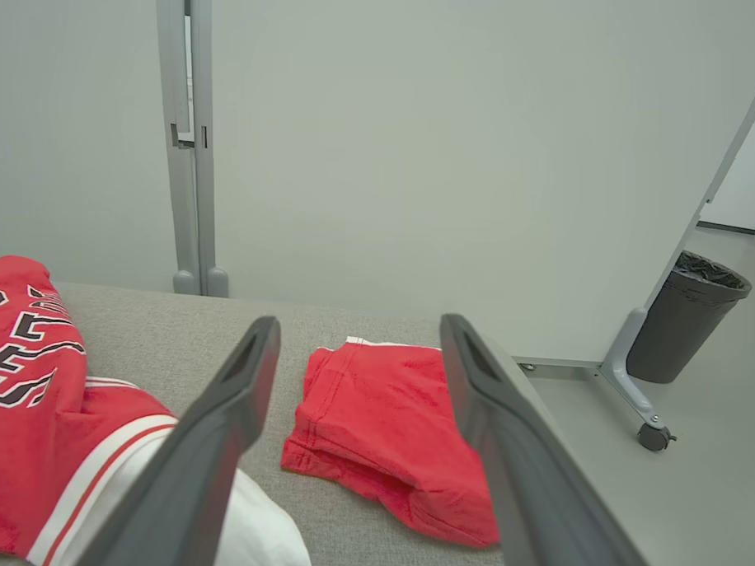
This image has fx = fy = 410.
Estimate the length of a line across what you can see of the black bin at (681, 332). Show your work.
True size ≈ 34.1 cm
Edge pixels: (653, 382), (719, 265)
Size in the image = √((719 - 653)² + (382 - 265)²) = 134 px
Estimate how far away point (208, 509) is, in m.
0.07
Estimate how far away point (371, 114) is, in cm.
65.6
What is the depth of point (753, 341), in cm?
133.5
